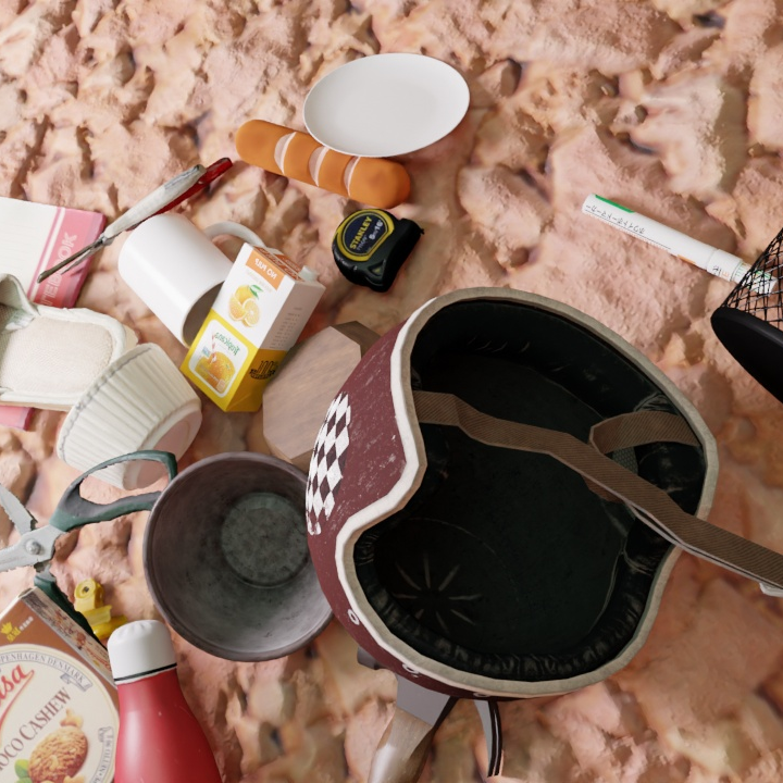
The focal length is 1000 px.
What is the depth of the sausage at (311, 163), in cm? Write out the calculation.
Endpoints: (233, 136), (410, 193)
Actual size ~ 15.3 cm
Size in pixels = sqrt((410 - 233)**2 + (193 - 136)**2) = 186 px
Depth = focal length * actual size / size in pixels = 1000 * 15.3 / 186 = 82.3 cm
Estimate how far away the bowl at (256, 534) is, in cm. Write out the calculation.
Endpoints: (236, 452), (236, 662)
Actual size ~ 14.9 cm
Size in pixels = 662 - 452 = 210 px
Depth = focal length * actual size / size in pixels = 1000 * 14.9 / 210 = 71.0 cm
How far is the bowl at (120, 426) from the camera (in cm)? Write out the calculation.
Endpoints: (176, 365), (74, 468)
Actual size ~ 11.2 cm
Size in pixels = sqrt((176 - 74)**2 + (468 - 365)**2) = 145 px
Depth = focal length * actual size / size in pixels = 1000 * 11.2 / 145 = 77.2 cm
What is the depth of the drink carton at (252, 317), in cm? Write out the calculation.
Endpoints: (289, 259), (212, 401)
Actual size ~ 12.5 cm
Size in pixels = sqrt((289 - 212)**2 + (401 - 259)**2) = 162 px
Depth = focal length * actual size / size in pixels = 1000 * 12.5 / 162 = 77.2 cm
